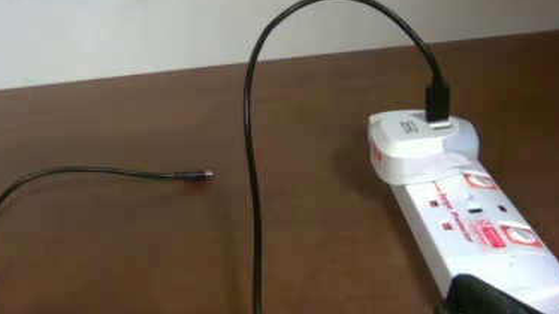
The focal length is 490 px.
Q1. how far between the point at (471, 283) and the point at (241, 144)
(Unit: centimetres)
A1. Roughly 37.4 cm in a straight line.

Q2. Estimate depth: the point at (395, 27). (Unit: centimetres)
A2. Roughly 62.3 cm from the viewpoint.

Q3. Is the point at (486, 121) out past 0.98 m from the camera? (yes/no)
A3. no

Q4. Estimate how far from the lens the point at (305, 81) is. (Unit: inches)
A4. 22.2 in or so.

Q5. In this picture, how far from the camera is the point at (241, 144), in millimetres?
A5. I'd estimate 460 mm.

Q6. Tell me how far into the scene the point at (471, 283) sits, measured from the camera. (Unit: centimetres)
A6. 9.4 cm.

